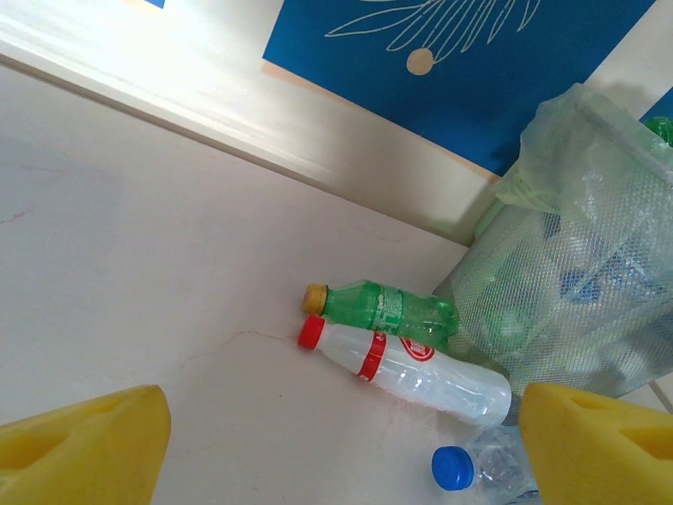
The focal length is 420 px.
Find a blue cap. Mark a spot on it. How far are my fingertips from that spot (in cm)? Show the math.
Where the fingertips would meet: pixel (344, 405), depth: about 9.4 cm
Blue cap: pixel (452, 462), depth: about 32.9 cm
Forward = object depth - fingertip depth = 32.9 - 9.4 = 23.5 cm
Right of the fingertips: about 9.1 cm
Down from the fingertips: about 13.4 cm
Total distance = sqrt(forward^2 + right^2 + down^2) = sqrt(23.5^2 + 9.1^2 + 13.4^2) = 28.5 cm
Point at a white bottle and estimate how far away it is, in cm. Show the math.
Location: (470, 391)
Opposite edges: (303, 329), (508, 407)
Span in the image = sqrt((508 - 303)^2 + (407 - 329)^2) = 219 px
True span: about 20.1 cm
Depth = focal length * true span / span in the image = 420 * 20.1 / 219 = 38.5 cm
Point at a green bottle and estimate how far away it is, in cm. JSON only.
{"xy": [365, 304], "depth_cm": 40.2}
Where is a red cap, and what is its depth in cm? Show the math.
Location: (313, 325)
Opposite edges: (305, 347), (318, 315)
Span in the image = sqrt((318 - 305)^2 + (347 - 315)^2) = 35 px
True span: about 3.1 cm
Depth = focal length * true span / span in the image = 420 * 3.1 / 35 = 37.2 cm
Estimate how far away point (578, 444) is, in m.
0.07
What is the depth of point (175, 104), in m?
0.56
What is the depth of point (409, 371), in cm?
36.8
